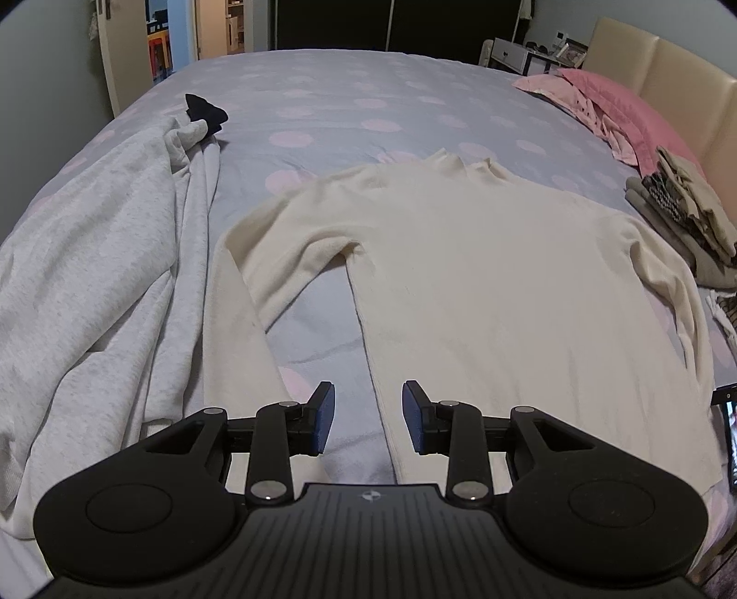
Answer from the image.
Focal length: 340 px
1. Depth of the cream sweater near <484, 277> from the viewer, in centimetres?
34.1 centimetres
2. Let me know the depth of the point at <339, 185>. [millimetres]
421 millimetres
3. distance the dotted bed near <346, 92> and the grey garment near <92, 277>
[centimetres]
71.9 centimetres
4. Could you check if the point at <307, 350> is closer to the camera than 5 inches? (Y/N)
N
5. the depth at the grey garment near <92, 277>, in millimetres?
238 millimetres
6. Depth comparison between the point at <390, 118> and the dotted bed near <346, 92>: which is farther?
the dotted bed near <346, 92>
